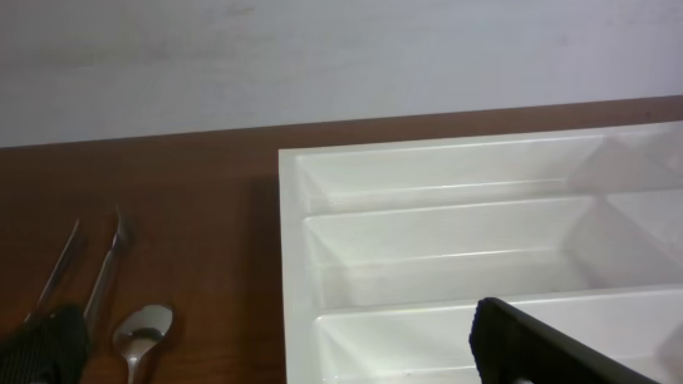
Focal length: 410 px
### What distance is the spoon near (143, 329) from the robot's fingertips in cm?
~24.7 cm

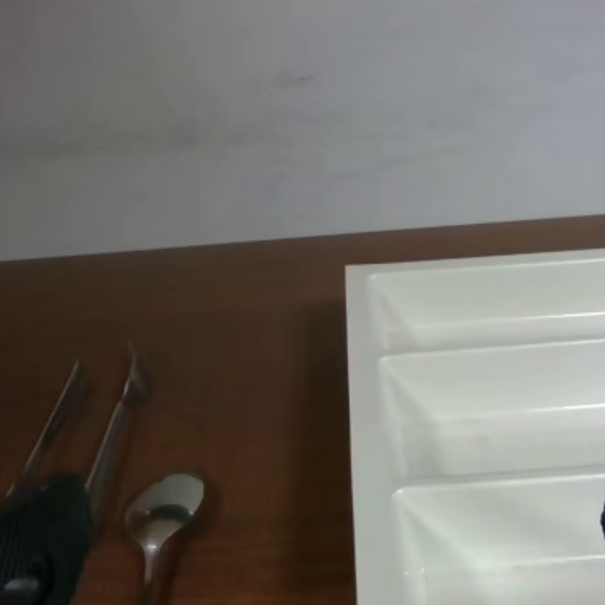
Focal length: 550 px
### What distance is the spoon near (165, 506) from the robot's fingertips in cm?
~24.7 cm

